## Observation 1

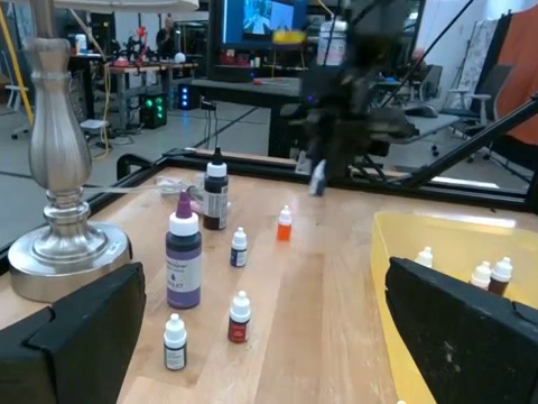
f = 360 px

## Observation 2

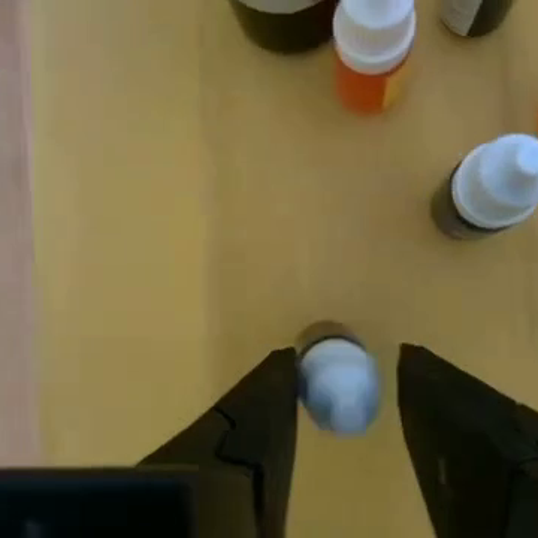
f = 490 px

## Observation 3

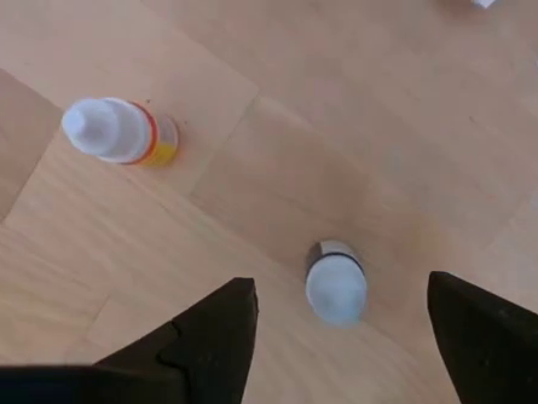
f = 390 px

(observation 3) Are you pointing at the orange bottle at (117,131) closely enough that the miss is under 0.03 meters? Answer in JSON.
{"estimate": false}
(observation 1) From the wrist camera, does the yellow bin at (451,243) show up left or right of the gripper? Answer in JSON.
{"estimate": "right"}
